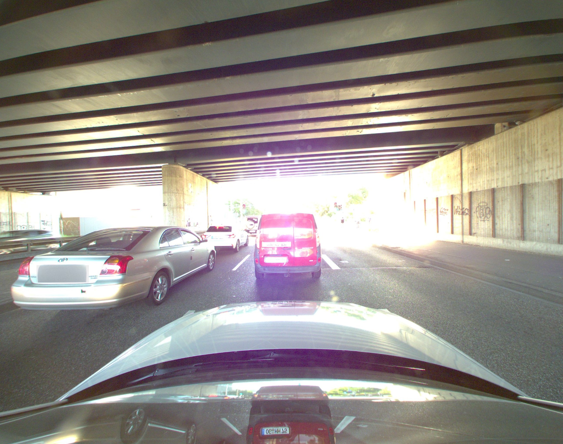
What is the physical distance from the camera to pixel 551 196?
22.2ft

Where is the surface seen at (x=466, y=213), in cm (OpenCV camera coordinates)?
(862, -32, 1004)

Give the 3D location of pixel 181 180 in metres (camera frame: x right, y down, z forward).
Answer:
(-6.31, -2.44, 12.81)

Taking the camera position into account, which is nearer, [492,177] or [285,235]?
[285,235]

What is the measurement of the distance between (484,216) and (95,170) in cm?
2223

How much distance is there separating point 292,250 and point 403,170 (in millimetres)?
16517

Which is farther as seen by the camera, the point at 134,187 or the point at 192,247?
the point at 134,187

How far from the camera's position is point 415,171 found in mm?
13861

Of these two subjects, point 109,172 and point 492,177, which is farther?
point 109,172

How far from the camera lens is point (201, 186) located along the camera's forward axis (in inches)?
619

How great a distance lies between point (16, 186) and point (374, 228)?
34933 mm

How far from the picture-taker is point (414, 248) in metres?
9.37

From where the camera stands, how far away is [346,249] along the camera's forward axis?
10701 millimetres

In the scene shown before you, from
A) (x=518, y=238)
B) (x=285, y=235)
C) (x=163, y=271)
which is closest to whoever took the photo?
(x=163, y=271)

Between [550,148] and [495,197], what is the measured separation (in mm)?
2281

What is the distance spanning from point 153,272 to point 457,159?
13.3 meters

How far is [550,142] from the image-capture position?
22.2 feet

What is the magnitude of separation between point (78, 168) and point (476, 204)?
917 inches

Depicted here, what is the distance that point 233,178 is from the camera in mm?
18890

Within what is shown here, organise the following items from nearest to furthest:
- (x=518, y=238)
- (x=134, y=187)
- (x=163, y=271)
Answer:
(x=163, y=271), (x=518, y=238), (x=134, y=187)

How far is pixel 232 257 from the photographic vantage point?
29.5 ft

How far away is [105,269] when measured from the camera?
311 cm

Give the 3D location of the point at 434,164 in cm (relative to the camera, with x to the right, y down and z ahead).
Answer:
(853, -316, 1206)
